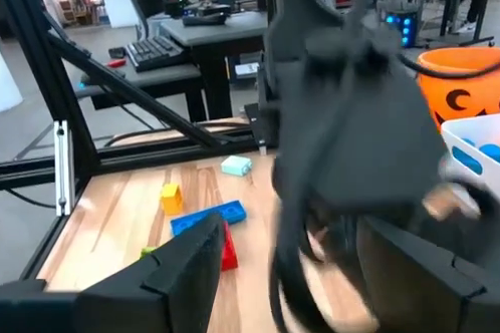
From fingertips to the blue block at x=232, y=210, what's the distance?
I estimate 0.33 metres.

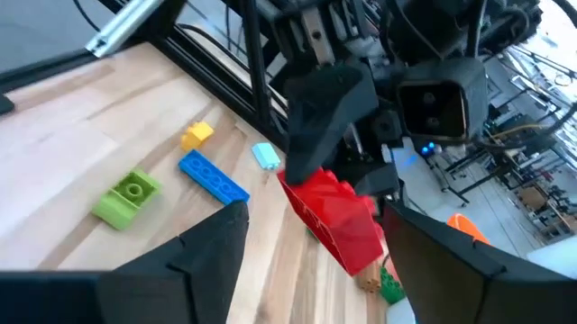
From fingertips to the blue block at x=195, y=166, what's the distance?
I estimate 0.28 metres.

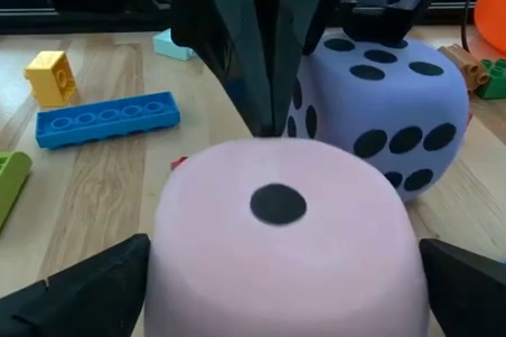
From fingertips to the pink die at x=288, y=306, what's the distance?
I estimate 0.03 metres.

